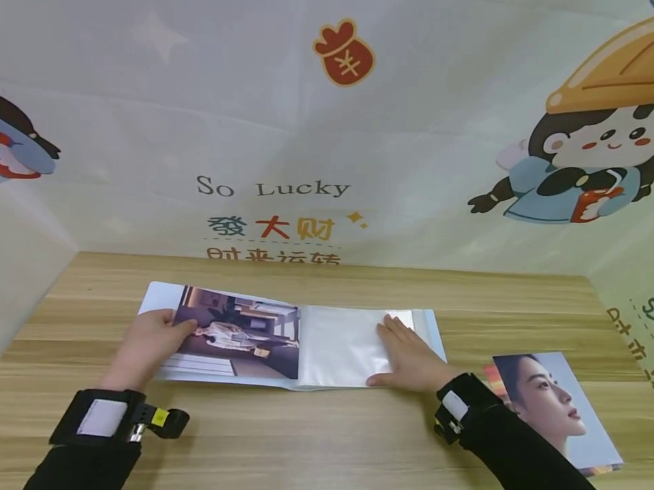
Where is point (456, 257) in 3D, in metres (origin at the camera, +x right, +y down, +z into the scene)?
(0.249, 0.027, 0.655)

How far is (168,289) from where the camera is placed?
0.517 m

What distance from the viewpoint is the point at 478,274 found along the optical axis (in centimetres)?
69.0

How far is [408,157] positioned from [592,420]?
20.07 inches

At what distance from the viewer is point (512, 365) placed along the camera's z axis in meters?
0.550

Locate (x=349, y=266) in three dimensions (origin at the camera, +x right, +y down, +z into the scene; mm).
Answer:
(46, 47, 694)

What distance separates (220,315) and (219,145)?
0.262m

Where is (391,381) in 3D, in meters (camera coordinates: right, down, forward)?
(0.093, 0.219, 0.499)

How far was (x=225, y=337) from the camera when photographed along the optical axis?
20.01 inches

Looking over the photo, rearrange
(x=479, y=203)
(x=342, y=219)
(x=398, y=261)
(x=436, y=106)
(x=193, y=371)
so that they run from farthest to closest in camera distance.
(x=398, y=261) > (x=342, y=219) > (x=479, y=203) > (x=193, y=371) > (x=436, y=106)

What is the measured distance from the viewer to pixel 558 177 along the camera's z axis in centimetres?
47.3

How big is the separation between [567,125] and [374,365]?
17.63 inches

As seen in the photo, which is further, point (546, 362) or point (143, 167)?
point (546, 362)

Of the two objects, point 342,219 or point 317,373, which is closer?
point 317,373

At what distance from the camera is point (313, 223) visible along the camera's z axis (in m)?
0.590

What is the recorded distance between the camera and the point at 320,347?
542 mm

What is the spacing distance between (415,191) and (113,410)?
1.472 ft

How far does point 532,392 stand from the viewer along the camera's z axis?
52.1 centimetres

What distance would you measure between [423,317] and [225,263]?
38.5 cm

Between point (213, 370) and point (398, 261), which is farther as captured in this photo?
point (398, 261)

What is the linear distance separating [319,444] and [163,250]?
17.81 inches

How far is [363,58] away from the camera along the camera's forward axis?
34.1cm

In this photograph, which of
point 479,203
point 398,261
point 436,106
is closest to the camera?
point 436,106
